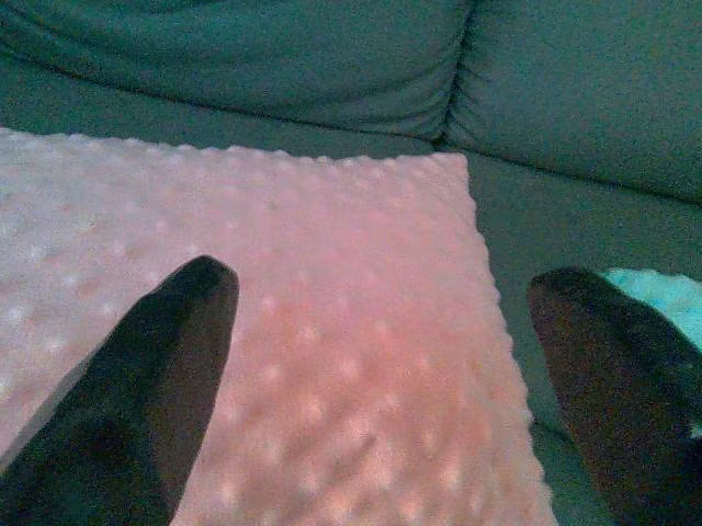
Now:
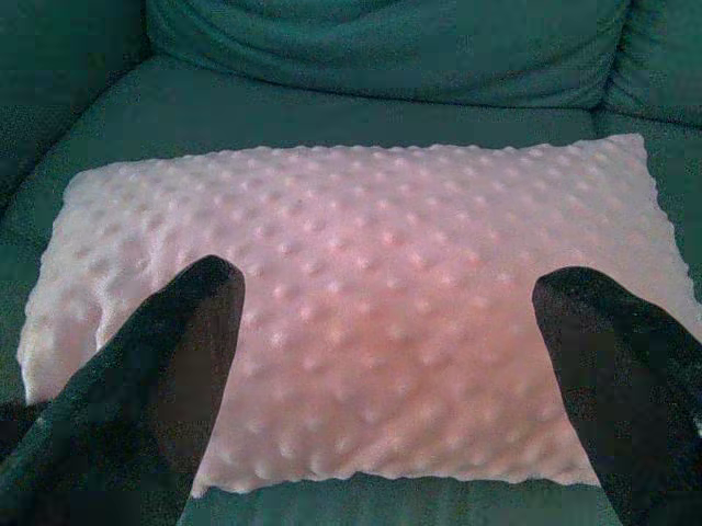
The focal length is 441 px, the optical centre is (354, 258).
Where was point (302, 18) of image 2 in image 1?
[109, 3]
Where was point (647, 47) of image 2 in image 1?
[478, 85]
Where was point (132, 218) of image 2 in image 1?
out of view
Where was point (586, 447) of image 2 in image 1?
on the gripper
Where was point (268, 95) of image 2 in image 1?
[69, 90]
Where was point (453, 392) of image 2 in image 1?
hidden
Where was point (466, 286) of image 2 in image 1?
hidden
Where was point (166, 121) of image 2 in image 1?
out of view
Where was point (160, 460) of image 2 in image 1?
on the gripper
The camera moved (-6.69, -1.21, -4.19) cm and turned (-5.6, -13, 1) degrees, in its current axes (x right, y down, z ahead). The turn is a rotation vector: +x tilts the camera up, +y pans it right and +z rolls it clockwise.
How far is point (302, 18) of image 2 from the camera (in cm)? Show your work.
Match in image 1: (109, 3)
Lens distortion: small
With the camera's turn undone = (109, 3) rotated by (5.6, 13, -1) degrees = (212, -26)
Parallax in x = 212 - 302 = -90 px
Pixels from centre = 212 - 354 = -142 px
Depth = (focal length · move right - pixels from centre · move ahead) / parallax = (441 · (-6.69) - (-142) · (-4.19)) / (-90) = (-2950.29 - 594.98) / (-90) = -3545.27 / (-90) = 39.4 cm
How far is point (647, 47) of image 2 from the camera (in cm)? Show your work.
Match in image 1: (478, 85)
Lens distortion: small
With the camera's turn undone = (478, 85) rotated by (5.6, 13, -1) degrees = (601, 9)
Parallax in x = 601 - 647 = -46 px
Pixels from centre = 601 - 354 = 247 px
Depth = (focal length · move right - pixels from centre · move ahead) / parallax = (441 · (-6.69) - 247 · (-4.19)) / (-46) = (-2950.29 - (-1034.93)) / (-46) = -1915.36 / (-46) = 41.6 cm
